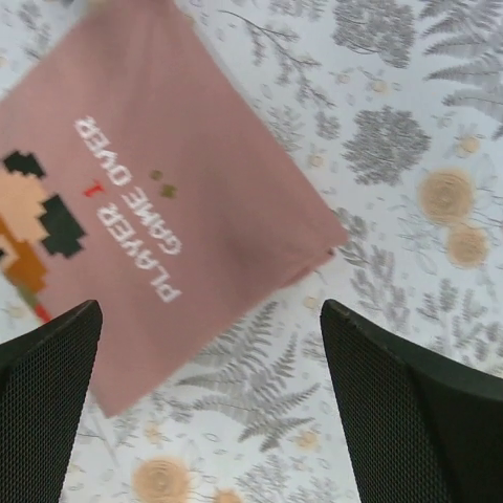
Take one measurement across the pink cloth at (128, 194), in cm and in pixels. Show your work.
Physical size ≈ 24.5 cm
Edge pixels: (35, 69), (227, 326)
Apparent size = sqrt((227 - 35)^2 + (326 - 69)^2) = 321 px
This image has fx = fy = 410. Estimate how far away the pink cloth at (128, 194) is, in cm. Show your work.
Distance from the camera = focal length * physical size / apparent size = 410 * 24.5 / 321 = 31.3 cm
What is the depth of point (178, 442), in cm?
32.6
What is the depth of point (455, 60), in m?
0.300
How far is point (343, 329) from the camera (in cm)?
12.7
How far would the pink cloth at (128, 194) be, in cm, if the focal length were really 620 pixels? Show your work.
Distance from the camera = focal length * physical size / apparent size = 620 * 24.5 / 321 = 47.3 cm
